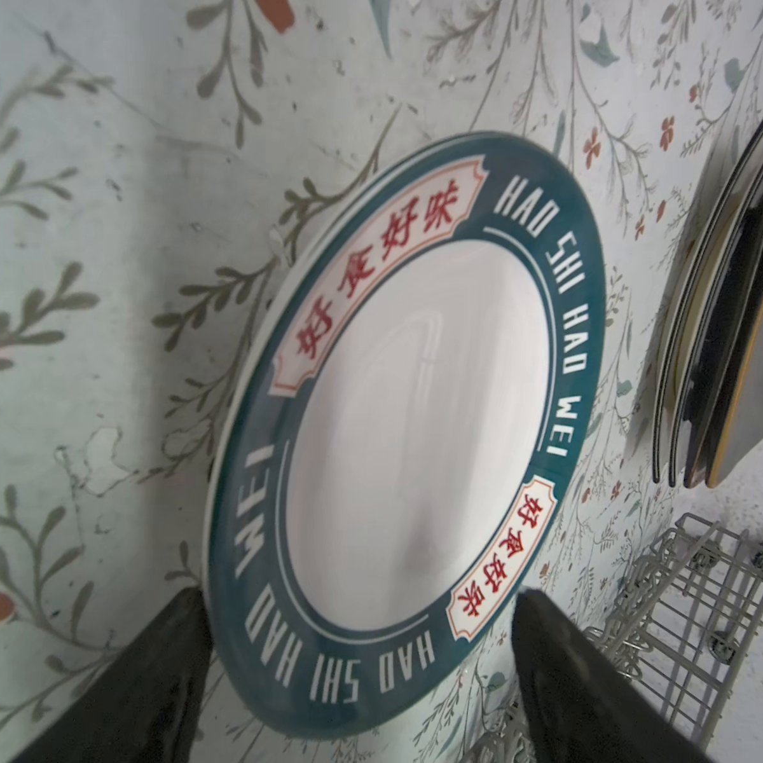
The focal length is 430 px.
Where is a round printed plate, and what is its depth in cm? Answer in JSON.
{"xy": [407, 422], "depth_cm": 14.2}
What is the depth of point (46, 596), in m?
0.10
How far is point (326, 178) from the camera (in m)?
0.11
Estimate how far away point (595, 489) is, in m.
0.30
